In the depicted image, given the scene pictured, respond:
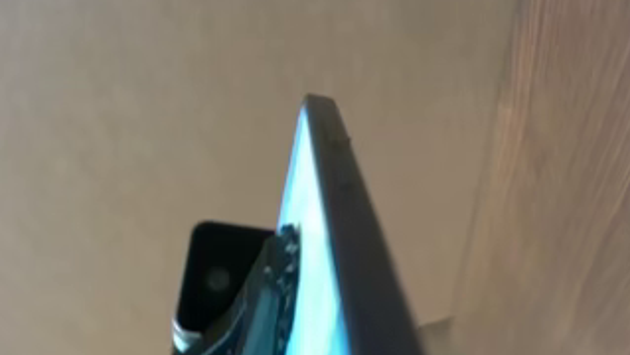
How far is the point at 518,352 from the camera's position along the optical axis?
0.699 metres

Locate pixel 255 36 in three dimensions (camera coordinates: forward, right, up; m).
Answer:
(0.460, -0.042, 0.098)

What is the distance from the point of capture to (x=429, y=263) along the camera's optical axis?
75.6cm

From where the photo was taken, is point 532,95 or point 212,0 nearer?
point 212,0

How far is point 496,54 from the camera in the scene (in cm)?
54.1

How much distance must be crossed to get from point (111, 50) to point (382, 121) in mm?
233

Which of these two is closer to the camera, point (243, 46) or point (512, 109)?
point (243, 46)

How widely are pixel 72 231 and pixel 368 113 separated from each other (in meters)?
0.272

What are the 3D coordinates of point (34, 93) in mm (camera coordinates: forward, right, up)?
(437, -190, 56)

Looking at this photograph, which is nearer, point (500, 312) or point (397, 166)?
point (397, 166)

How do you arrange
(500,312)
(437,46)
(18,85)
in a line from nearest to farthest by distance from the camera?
(18,85) < (437,46) < (500,312)

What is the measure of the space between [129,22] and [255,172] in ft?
0.588

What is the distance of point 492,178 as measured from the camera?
0.641m

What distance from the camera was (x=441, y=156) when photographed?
61.6cm

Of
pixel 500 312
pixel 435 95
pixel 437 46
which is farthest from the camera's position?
pixel 500 312

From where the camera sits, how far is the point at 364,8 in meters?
0.472

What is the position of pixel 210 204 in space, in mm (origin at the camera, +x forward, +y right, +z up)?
(569, -93, -24)

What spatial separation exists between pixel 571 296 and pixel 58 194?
1.437ft

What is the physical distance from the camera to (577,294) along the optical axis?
53.7 centimetres

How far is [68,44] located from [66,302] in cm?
29.4

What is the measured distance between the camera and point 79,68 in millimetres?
434

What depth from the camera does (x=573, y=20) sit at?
44.4 centimetres

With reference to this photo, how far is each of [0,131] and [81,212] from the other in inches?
4.06
